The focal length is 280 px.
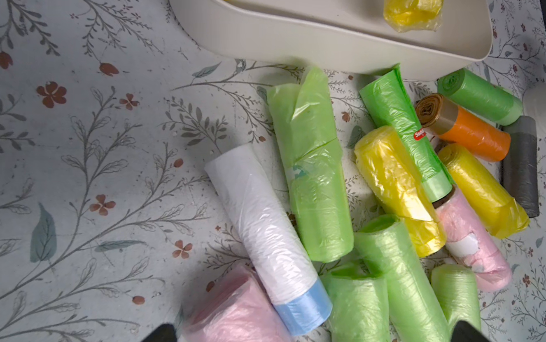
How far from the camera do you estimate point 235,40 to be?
229mm

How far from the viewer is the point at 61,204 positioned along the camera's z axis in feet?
0.69

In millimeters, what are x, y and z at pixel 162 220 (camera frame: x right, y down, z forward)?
(-83, 37, 228)

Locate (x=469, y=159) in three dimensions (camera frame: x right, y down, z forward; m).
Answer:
(0.241, -0.013, 0.310)

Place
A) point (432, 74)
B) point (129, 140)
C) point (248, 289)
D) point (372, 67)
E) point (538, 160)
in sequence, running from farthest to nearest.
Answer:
point (538, 160)
point (432, 74)
point (372, 67)
point (129, 140)
point (248, 289)

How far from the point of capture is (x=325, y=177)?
0.758 feet

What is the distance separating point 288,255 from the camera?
0.690 feet

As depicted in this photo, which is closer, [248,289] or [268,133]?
[248,289]

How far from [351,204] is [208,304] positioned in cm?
16.5

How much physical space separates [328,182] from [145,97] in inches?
6.32

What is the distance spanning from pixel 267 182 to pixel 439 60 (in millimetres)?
230

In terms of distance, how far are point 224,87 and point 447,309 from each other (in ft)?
1.03

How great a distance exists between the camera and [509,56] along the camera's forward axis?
1.510 feet

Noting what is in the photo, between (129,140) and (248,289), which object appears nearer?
(248,289)

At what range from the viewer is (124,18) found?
0.24m

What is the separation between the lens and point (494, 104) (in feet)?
1.19

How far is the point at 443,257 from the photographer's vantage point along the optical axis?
32.4cm

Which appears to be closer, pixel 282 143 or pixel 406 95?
pixel 282 143

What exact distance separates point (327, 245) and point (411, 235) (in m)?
0.10

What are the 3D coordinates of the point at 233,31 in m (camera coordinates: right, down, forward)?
(-0.027, -0.097, 0.215)

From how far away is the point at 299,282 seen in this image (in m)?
0.21

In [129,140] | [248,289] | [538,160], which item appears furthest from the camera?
[538,160]

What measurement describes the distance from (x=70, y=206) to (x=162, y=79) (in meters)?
0.11
